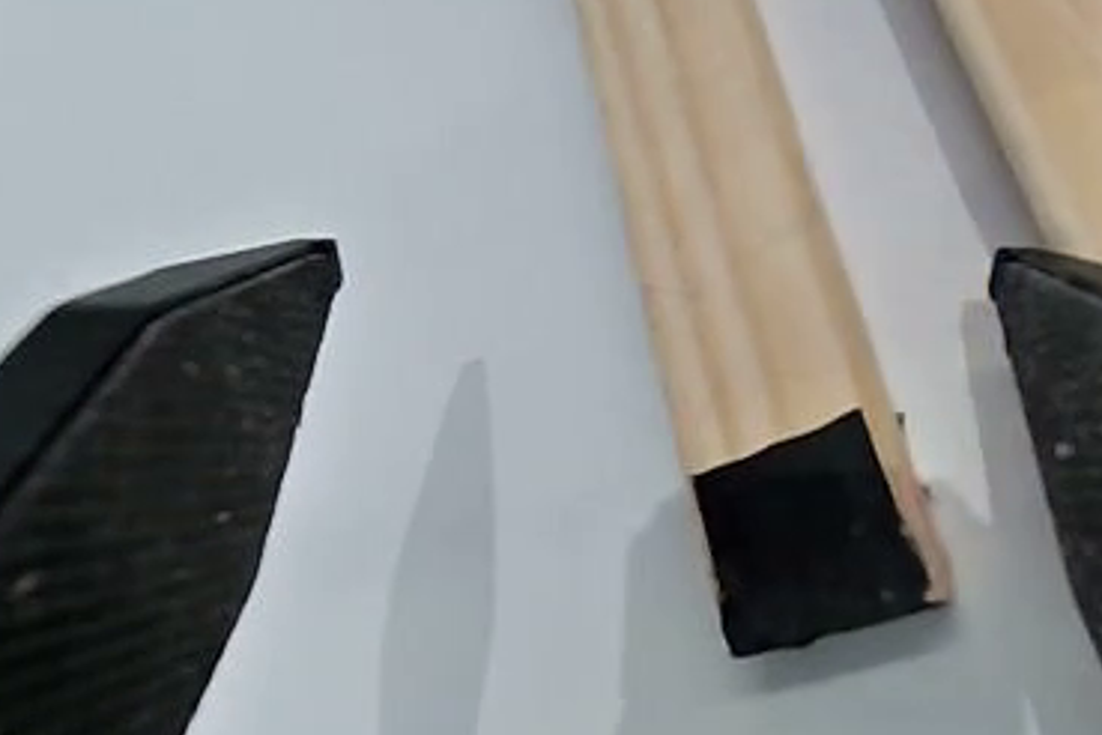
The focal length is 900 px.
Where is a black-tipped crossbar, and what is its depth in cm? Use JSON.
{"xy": [715, 282], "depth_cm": 12.5}
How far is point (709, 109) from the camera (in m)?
0.132
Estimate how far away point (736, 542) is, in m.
0.115
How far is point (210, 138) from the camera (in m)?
0.204
